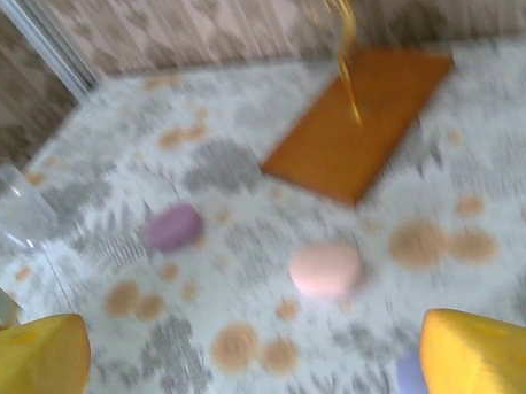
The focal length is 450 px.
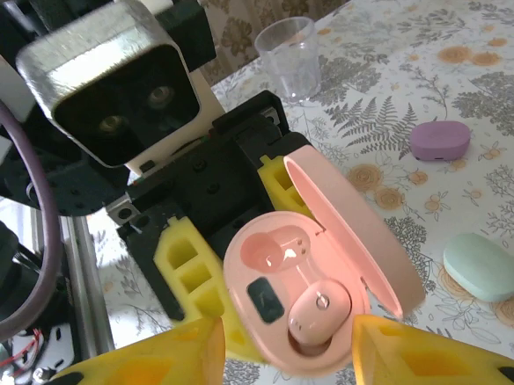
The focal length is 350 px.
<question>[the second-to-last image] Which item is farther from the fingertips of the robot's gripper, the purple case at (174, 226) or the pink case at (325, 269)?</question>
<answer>the purple case</answer>
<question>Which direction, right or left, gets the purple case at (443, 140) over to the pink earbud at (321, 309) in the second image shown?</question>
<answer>left</answer>
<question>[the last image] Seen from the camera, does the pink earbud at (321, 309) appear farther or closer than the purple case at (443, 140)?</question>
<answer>closer</answer>
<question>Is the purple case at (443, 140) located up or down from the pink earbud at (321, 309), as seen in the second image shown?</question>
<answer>up</answer>
